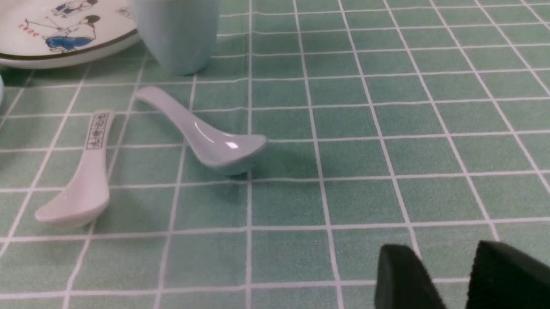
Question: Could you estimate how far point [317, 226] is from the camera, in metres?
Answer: 0.273 metres

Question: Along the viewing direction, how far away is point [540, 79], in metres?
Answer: 0.379 metres

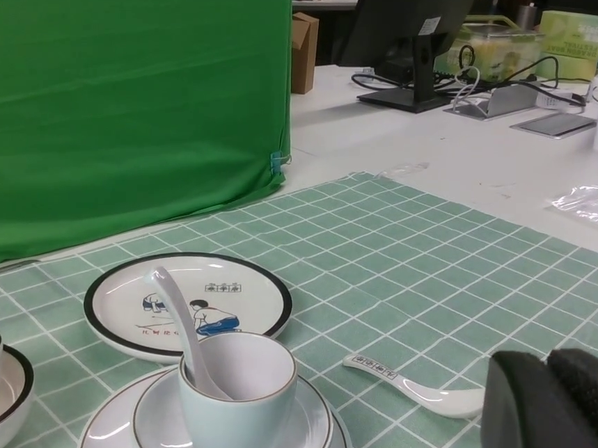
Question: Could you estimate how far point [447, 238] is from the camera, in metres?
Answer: 0.839 metres

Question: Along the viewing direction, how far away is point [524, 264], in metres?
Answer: 0.787 metres

